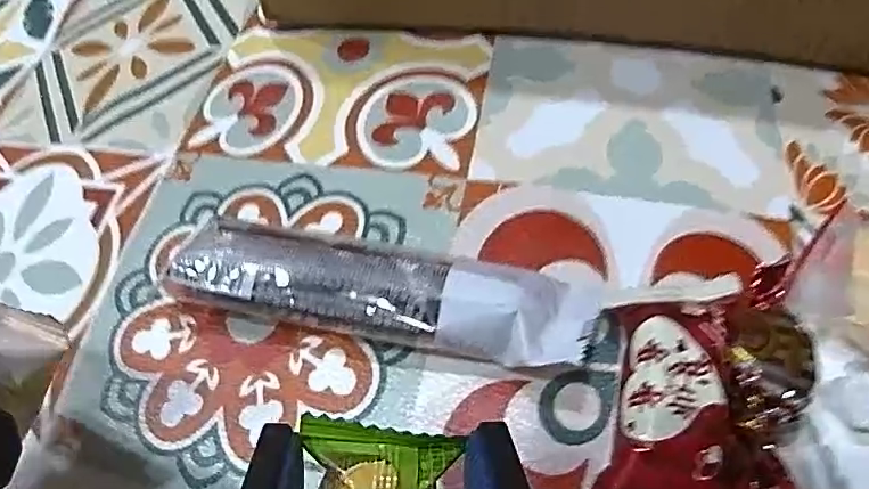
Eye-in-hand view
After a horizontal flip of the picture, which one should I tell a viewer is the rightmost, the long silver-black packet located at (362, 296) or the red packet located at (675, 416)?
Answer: The long silver-black packet.
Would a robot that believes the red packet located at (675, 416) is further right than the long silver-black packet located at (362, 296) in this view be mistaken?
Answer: No.
